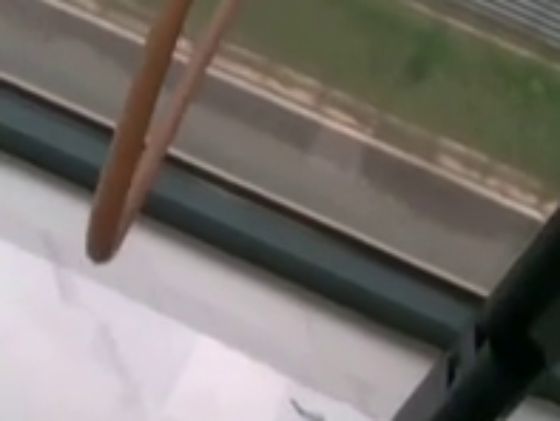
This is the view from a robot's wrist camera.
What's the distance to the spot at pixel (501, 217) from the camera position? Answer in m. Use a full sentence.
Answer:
The spot at pixel (501, 217) has a depth from the camera of 1.31 metres.
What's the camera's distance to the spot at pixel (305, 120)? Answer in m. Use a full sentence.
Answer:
The spot at pixel (305, 120) appears at a camera distance of 1.29 metres.
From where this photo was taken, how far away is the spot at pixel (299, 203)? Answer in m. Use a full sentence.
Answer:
Seen from the camera, the spot at pixel (299, 203) lies at a depth of 1.37 metres.
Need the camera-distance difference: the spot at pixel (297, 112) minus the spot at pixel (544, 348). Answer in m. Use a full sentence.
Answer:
The additional distance from the camera to the spot at pixel (297, 112), beyond the spot at pixel (544, 348), is 0.85 metres.
